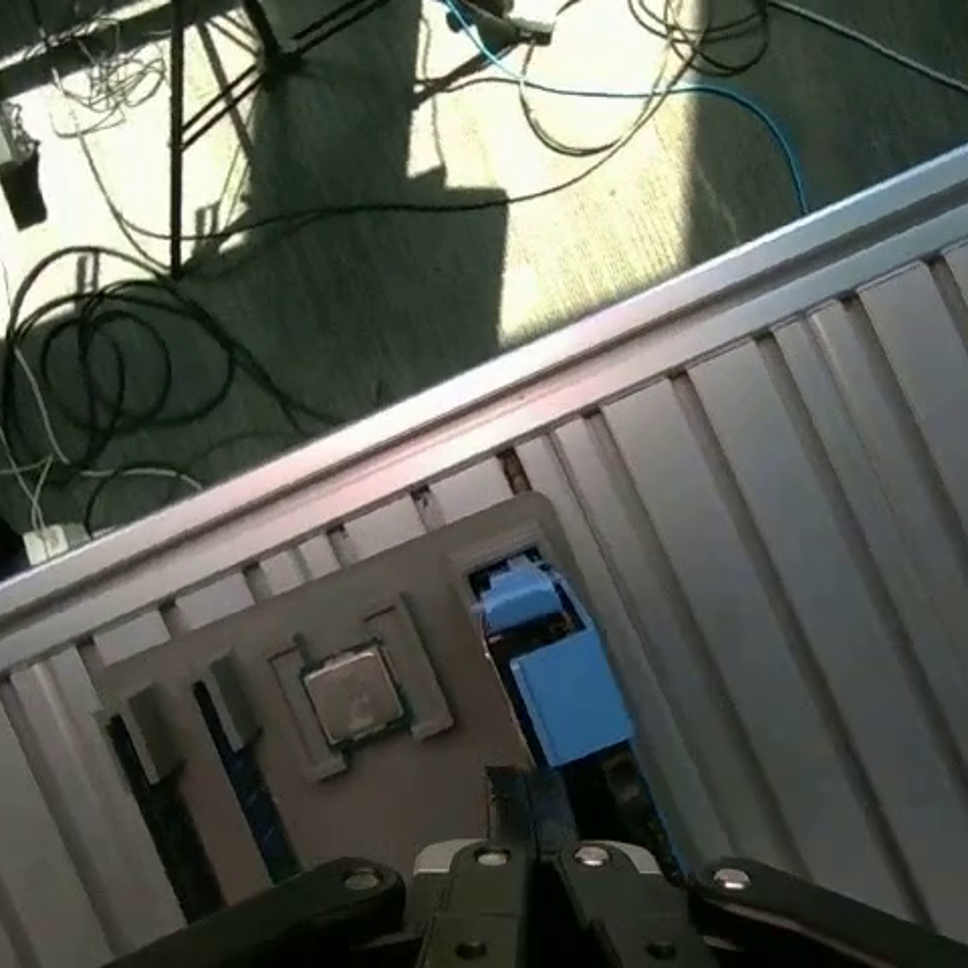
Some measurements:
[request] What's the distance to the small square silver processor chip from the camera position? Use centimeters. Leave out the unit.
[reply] 32.0
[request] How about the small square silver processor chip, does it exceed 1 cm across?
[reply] Yes
